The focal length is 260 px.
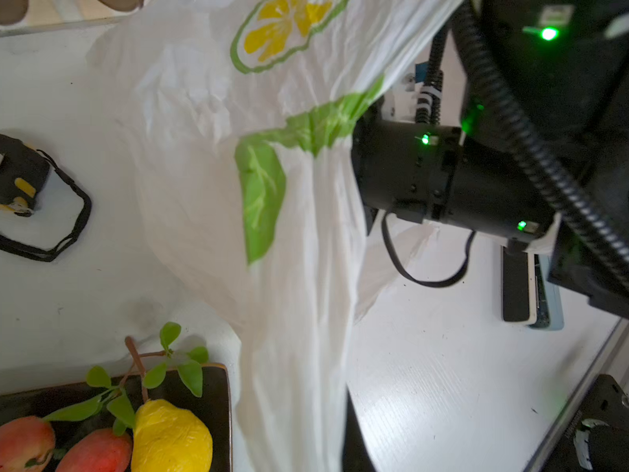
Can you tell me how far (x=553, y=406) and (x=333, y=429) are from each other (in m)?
0.42

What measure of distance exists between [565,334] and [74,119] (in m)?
0.68

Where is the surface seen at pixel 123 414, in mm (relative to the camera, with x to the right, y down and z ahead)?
(-133, 117, 192)

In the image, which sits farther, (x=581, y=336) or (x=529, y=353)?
(x=581, y=336)

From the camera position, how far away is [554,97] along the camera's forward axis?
8.7 centimetres

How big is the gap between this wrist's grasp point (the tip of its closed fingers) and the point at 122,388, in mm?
208

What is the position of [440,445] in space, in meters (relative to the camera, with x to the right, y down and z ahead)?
(0.137, 0.213, 0.278)

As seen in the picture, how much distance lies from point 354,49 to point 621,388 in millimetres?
560

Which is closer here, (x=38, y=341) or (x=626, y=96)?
(x=626, y=96)

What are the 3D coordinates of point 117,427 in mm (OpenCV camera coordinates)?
(-146, 133, 204)

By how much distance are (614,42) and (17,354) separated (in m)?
0.40

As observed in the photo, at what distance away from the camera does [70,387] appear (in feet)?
0.71

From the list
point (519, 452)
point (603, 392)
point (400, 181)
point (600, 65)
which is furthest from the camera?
point (603, 392)

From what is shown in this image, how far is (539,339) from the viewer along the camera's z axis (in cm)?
34.4

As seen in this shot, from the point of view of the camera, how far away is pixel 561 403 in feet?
1.06

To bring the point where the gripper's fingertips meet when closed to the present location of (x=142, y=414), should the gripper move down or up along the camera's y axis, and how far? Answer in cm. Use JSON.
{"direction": "down", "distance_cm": 7.1}

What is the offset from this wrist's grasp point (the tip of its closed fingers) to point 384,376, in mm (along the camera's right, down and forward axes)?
(74, 95, 194)

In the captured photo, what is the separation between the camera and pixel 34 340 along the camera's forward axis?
0.24m

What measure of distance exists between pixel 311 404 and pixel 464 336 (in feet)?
1.06

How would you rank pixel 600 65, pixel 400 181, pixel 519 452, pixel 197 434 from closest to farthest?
pixel 600 65, pixel 400 181, pixel 197 434, pixel 519 452

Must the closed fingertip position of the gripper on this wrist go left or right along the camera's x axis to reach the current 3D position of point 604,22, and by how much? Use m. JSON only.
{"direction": "right", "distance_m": 0.080}

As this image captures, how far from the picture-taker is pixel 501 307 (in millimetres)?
347

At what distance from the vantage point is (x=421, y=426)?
0.28 metres

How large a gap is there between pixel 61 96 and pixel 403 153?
1.281ft

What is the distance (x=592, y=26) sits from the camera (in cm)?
7.3

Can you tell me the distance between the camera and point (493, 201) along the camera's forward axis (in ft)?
0.42

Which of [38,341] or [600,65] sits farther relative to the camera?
[38,341]
